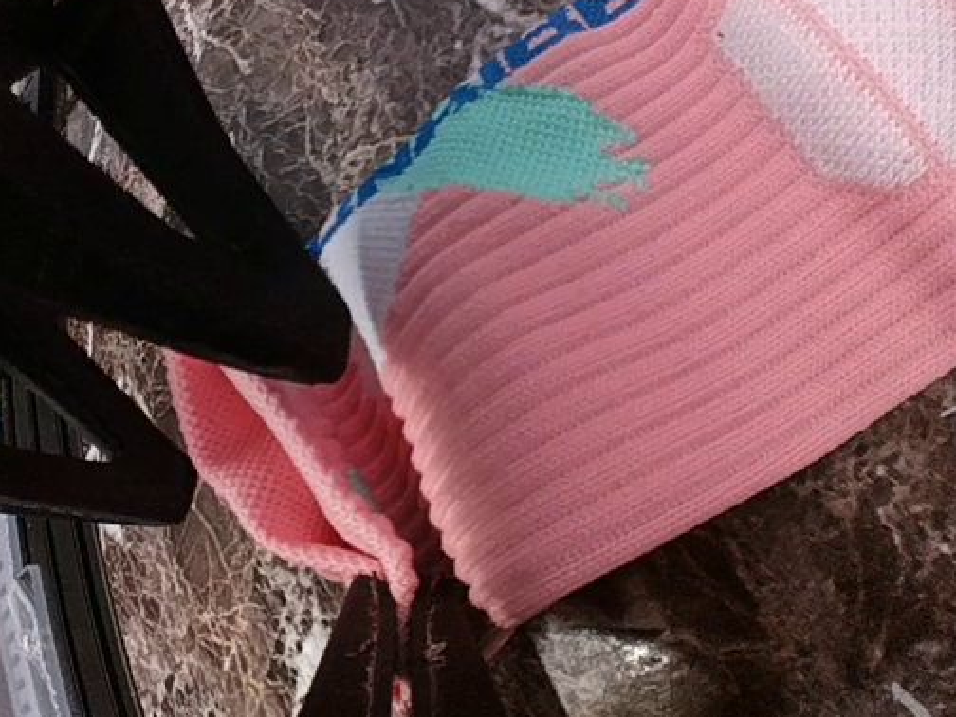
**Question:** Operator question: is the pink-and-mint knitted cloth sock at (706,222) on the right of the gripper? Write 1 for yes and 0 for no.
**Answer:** 1

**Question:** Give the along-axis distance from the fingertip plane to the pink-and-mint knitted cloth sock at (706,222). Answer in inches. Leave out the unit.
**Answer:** 0.5

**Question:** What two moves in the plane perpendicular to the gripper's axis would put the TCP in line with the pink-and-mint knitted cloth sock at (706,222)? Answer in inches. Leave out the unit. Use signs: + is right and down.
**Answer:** 1.6, -2.3

